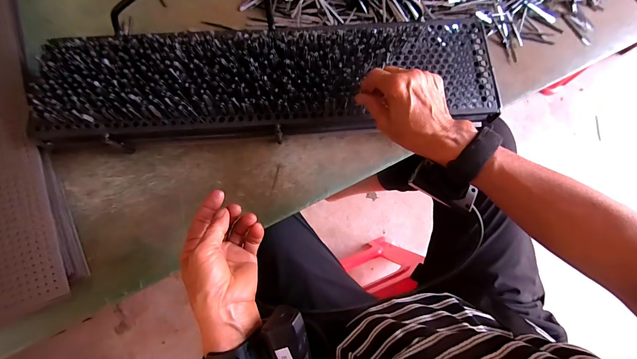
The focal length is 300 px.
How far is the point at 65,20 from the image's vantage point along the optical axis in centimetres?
49.2

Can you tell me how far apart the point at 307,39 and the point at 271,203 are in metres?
0.23

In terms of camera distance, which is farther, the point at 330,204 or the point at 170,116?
the point at 330,204

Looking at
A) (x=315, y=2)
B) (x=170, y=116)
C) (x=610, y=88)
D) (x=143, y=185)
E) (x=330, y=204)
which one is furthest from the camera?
(x=610, y=88)

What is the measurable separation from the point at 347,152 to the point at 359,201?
58.3 centimetres

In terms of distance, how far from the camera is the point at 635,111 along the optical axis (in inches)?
43.88

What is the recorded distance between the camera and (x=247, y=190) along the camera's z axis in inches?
16.80

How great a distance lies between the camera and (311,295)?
0.43 m

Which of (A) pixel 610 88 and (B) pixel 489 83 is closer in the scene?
(B) pixel 489 83

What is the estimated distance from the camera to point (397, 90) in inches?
11.69

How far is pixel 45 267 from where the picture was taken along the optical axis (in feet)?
1.18

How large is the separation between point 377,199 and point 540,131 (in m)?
0.67

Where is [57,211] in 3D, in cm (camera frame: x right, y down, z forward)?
(-34.3, 4.2, 39.1)

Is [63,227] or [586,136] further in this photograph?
[586,136]

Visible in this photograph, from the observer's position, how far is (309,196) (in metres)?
0.43

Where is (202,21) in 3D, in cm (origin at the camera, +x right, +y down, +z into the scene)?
(-19.7, -26.8, 50.4)

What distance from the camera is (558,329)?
394 millimetres

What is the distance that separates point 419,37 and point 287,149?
0.813ft

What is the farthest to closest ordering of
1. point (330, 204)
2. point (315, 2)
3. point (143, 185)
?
point (330, 204) > point (315, 2) > point (143, 185)

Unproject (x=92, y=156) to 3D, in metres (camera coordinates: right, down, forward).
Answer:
(-0.330, -0.033, 0.434)

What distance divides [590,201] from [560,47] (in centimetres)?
41.2

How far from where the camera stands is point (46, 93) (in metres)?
0.37

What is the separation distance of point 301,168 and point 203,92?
16.7cm
